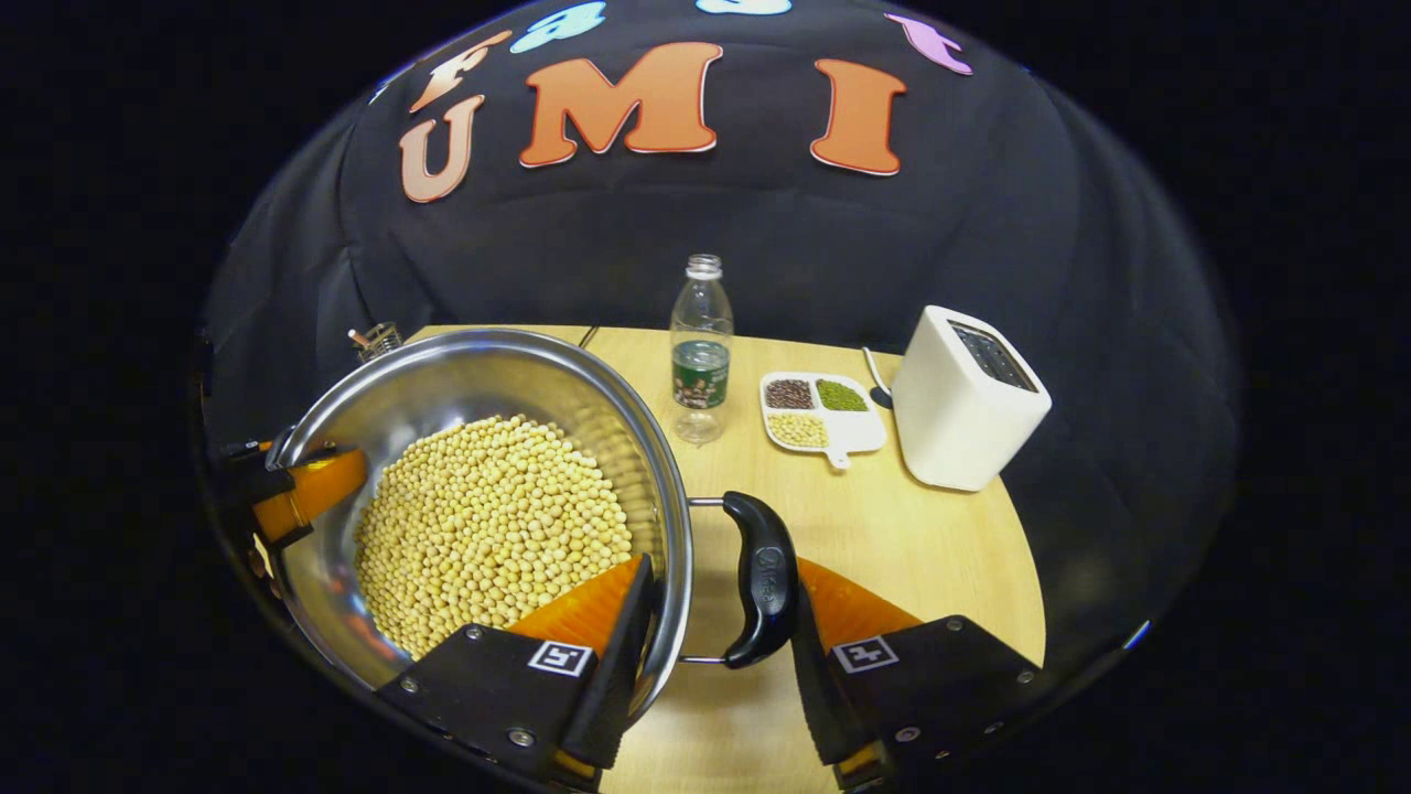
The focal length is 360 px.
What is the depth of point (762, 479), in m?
0.376
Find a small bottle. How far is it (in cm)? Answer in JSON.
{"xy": [702, 318], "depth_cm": 30.2}
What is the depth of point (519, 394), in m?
0.200
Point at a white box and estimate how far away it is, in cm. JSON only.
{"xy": [972, 404], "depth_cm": 26.6}
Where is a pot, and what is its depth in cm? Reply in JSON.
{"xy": [463, 376], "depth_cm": 19.0}
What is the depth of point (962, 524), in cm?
30.7
